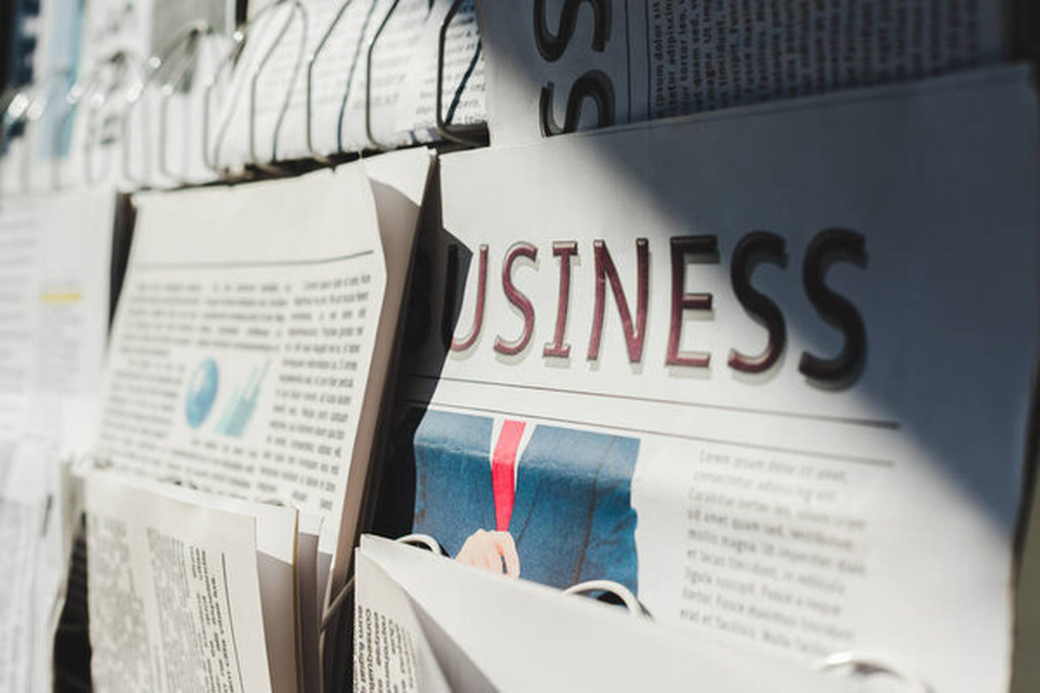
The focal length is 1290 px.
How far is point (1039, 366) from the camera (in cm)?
63.1
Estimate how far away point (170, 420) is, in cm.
99.0
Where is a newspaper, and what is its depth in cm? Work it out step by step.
Location: (260, 335)
Edges: (184, 484), (351, 165)
Size in pixels = sqrt((351 - 184)^2 + (484 - 165)^2) = 360 px
Actual size: about 26.0 cm
Depth = focal length * actual size / size in pixels = 1290 * 26.0 / 360 = 93.2 cm
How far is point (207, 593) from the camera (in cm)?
83.3
